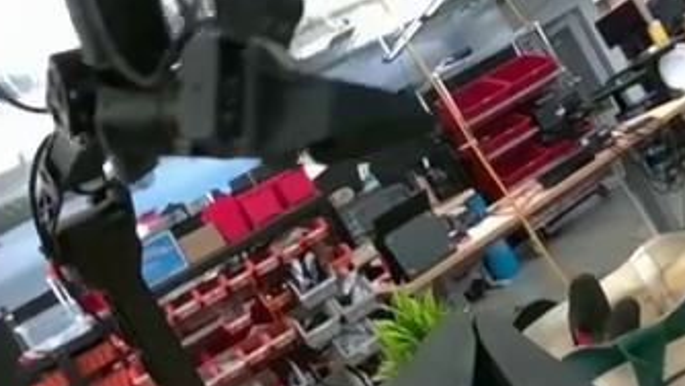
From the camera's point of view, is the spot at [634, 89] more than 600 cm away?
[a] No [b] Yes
a
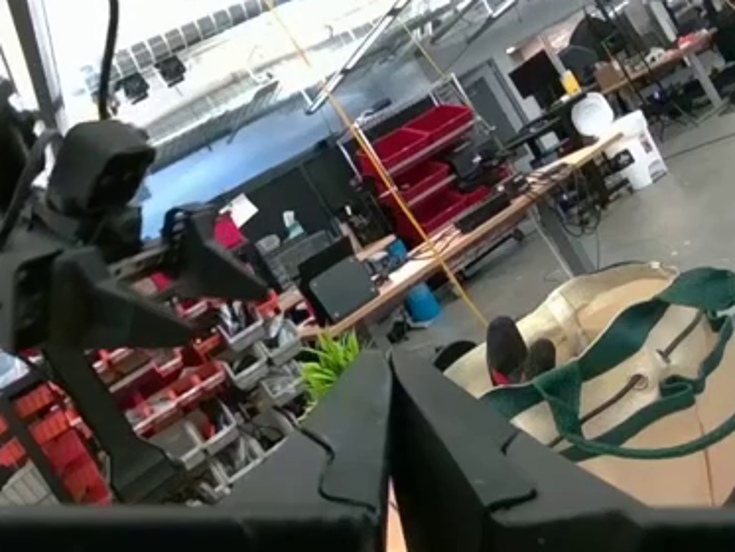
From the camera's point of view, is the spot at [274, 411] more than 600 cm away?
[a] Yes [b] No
b
